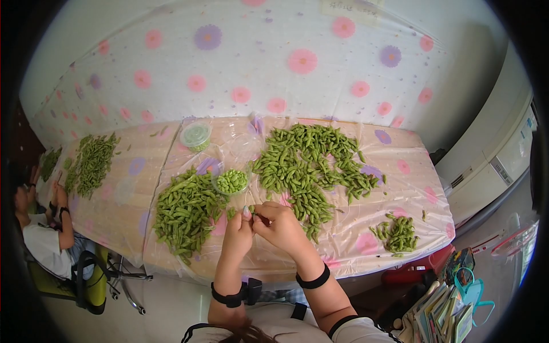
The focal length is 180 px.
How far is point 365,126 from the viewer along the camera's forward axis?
28.24 inches

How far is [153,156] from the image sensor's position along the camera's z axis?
57.6 cm

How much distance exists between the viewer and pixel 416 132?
748mm

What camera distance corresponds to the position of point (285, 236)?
0.936 feet

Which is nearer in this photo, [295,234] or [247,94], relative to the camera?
[295,234]

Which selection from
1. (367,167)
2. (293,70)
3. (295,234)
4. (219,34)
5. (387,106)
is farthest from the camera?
(387,106)

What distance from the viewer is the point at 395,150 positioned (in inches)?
25.76

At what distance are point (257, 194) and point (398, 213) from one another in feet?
1.593

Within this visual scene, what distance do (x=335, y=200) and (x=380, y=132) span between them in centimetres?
45.8

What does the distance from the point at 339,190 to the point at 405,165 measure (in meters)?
0.371

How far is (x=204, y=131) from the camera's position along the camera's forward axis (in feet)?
1.850

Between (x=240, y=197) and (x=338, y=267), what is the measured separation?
344 millimetres

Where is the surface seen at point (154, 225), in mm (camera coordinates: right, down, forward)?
(-367, 166, 418)

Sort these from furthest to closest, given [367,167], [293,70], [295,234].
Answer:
[367,167] > [293,70] > [295,234]

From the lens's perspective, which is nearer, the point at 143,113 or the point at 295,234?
the point at 295,234

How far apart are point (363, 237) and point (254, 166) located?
0.407 metres

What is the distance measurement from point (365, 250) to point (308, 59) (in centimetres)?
62.1

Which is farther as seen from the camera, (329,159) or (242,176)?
(329,159)

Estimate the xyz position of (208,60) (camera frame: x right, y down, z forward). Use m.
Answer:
(-0.229, -0.370, 0.479)

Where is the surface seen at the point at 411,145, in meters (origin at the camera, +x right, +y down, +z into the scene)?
(0.672, -0.121, 0.686)

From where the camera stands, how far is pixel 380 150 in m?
0.644

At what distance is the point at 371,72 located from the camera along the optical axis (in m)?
0.514

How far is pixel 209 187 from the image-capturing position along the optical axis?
0.516 meters
